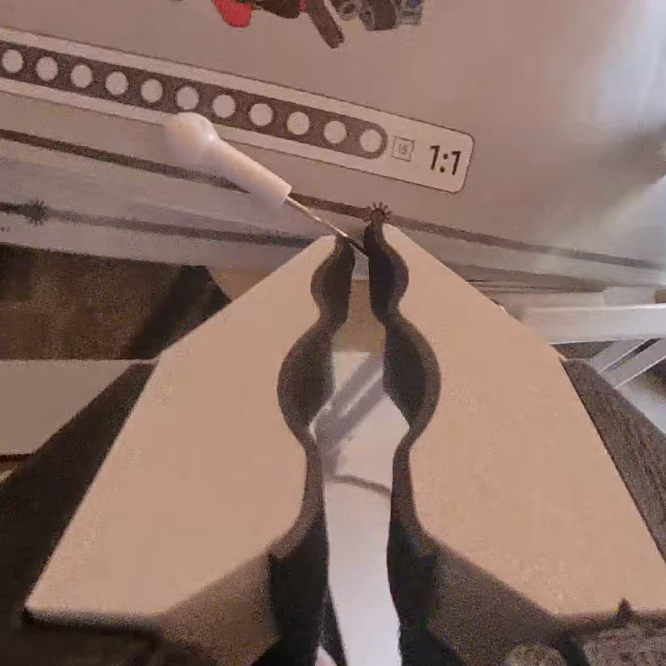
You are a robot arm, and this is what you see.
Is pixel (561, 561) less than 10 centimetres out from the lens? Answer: yes
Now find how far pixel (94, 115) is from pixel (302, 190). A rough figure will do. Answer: 5 centimetres
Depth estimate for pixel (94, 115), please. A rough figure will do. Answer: 14 centimetres
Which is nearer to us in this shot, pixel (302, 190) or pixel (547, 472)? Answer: pixel (547, 472)
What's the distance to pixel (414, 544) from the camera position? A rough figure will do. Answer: 7 centimetres
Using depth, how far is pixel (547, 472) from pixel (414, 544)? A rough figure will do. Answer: 2 centimetres
